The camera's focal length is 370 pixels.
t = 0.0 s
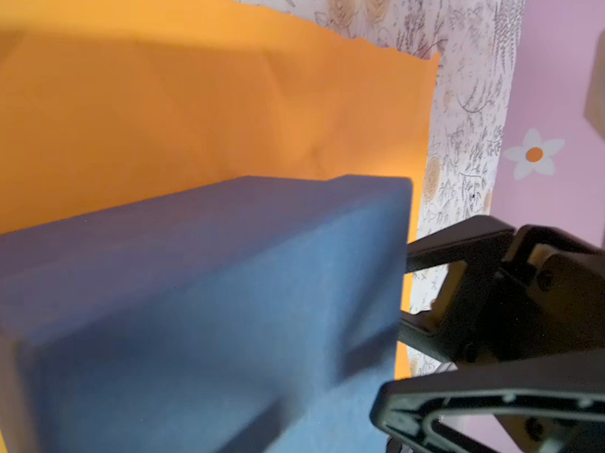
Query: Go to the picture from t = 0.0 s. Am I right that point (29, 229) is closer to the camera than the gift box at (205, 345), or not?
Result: no
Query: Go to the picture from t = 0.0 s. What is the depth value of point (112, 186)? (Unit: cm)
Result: 12.3 centimeters
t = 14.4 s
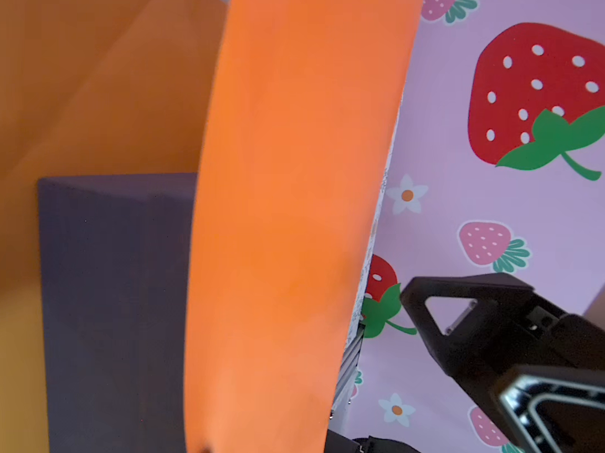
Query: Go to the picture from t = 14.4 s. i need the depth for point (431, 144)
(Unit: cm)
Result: 70.2 centimeters
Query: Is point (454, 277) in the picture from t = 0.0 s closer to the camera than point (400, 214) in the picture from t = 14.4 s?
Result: yes
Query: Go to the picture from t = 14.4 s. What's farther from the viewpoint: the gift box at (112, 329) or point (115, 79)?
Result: point (115, 79)
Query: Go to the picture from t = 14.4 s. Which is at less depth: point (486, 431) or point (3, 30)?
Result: point (3, 30)
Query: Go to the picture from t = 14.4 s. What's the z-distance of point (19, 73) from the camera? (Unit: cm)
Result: 9.4 centimeters
